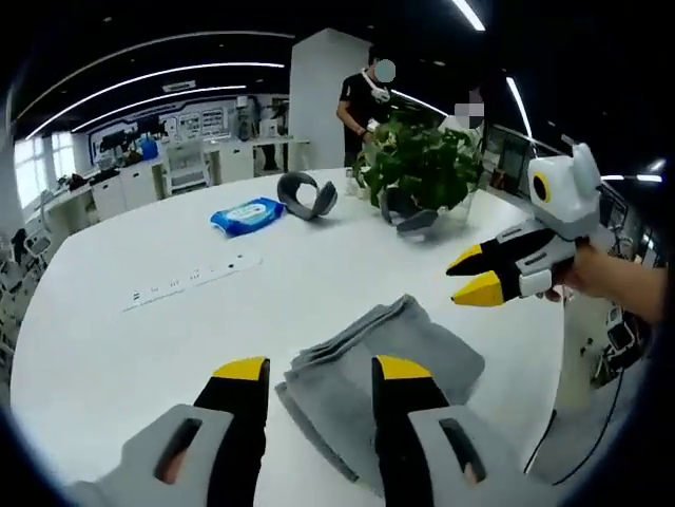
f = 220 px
- Work out whether the table at pixel [158, 349] or the potted plant at pixel [416, 158] is the more distant one.
[A] the table [B] the potted plant
- B
- Need to know the nearer one: pixel [454, 130] or pixel [367, 428].
[A] pixel [367, 428] [B] pixel [454, 130]
- A
- How much is the distance from the potted plant at pixel [416, 158] to the table at pixel [158, 349]?
[A] 94.6 cm [B] 66.7 cm
- B
